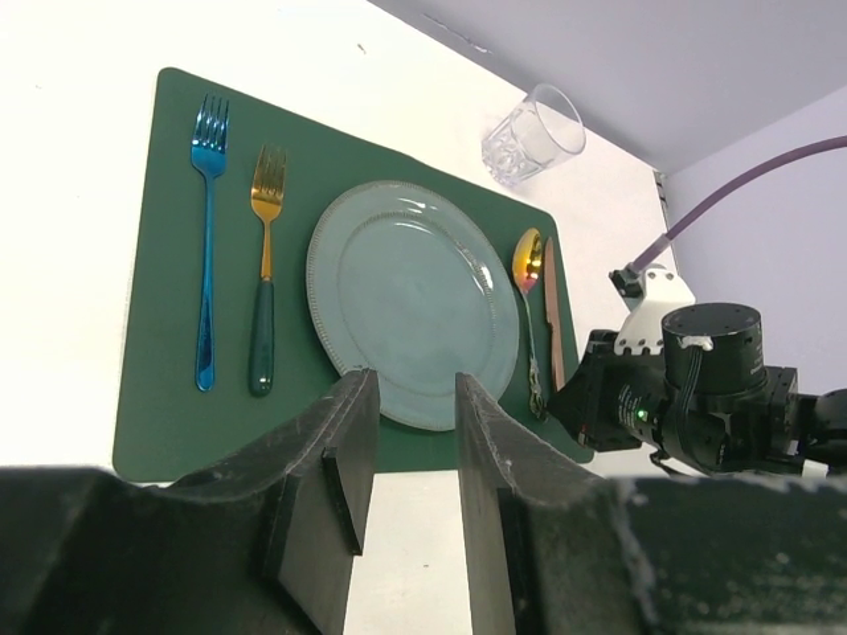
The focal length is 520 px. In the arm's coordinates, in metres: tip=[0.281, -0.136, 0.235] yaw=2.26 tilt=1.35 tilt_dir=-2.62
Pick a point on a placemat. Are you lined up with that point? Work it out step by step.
Placemat: pixel (178, 429)
Spot straight below the gripper: (197, 461)
Gap right in the image: about -0.015 m
Gap up in the image: about 0.018 m
Image right, in the arm's axes = (cos(yaw), sin(yaw)) = (cos(2.26), sin(2.26)) = (-0.636, 0.772)
Image up, in the arm's axes = (-sin(yaw), cos(yaw)) = (-0.772, -0.636)
Move = gap right * image right + gap up * image up = -0.015 * (-0.636, 0.772) + 0.018 * (-0.772, -0.636) = (-0.004, -0.023) m
Target = tip + move = (0.281, -0.136) + (-0.004, -0.023) = (0.277, -0.159) m
Distance to move = sqrt((-0.004)^2 + (-0.023)^2) = 0.023 m
Lined up (within 0.02 m)? 0.023 >= 0.02, so no
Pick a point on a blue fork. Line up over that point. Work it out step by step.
Blue fork: pixel (213, 118)
Spot straight below the gripper: (197, 461)
Gap right in the image: about -0.037 m (measured in the arm's xy plane; from this camera angle, the point appears right of the landing spot)
Gap up in the image: about 0.247 m
Image right, in the arm's axes = (cos(yaw), sin(yaw)) = (cos(2.26), sin(2.26)) = (-0.636, 0.772)
Image up, in the arm's axes = (-sin(yaw), cos(yaw)) = (-0.772, -0.636)
Move = gap right * image right + gap up * image up = -0.037 * (-0.636, 0.772) + 0.247 * (-0.772, -0.636) = (-0.167, -0.186) m
Target = tip + move = (0.281, -0.136) + (-0.167, -0.186) = (0.114, -0.322) m
Distance to move = sqrt((-0.167)^2 + (-0.186)^2) = 0.250 m
Lined up before moving (within 0.02 m)? 0.250 >= 0.02, so no
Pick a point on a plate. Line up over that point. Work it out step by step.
Plate: pixel (410, 291)
Spot straight below the gripper: (197, 461)
Gap right in the image: about 0.149 m
Gap up in the image: about 0.159 m
Image right, in the arm's axes = (cos(yaw), sin(yaw)) = (cos(2.26), sin(2.26)) = (-0.636, 0.772)
Image up, in the arm's axes = (-sin(yaw), cos(yaw)) = (-0.772, -0.636)
Move = gap right * image right + gap up * image up = 0.149 * (-0.636, 0.772) + 0.159 * (-0.772, -0.636) = (-0.218, 0.014) m
Target = tip + move = (0.281, -0.136) + (-0.218, 0.014) = (0.063, -0.122) m
Distance to move = sqrt((-0.218)^2 + 0.014^2) = 0.218 m
Lined up before moving (within 0.02 m)? 0.218 >= 0.02, so no
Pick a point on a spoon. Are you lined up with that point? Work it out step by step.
Spoon: pixel (527, 252)
Spot straight below the gripper: (197, 461)
Gap right in the image: about 0.288 m
Gap up in the image: about 0.244 m
Image right, in the arm's axes = (cos(yaw), sin(yaw)) = (cos(2.26), sin(2.26)) = (-0.636, 0.772)
Image up, in the arm's axes = (-sin(yaw), cos(yaw)) = (-0.772, -0.636)
Move = gap right * image right + gap up * image up = 0.288 * (-0.636, 0.772) + 0.244 * (-0.772, -0.636) = (-0.372, 0.067) m
Target = tip + move = (0.281, -0.136) + (-0.372, 0.067) = (-0.091, -0.069) m
Distance to move = sqrt((-0.372)^2 + 0.067^2) = 0.378 m
Lined up (within 0.02 m)? 0.378 >= 0.02, so no
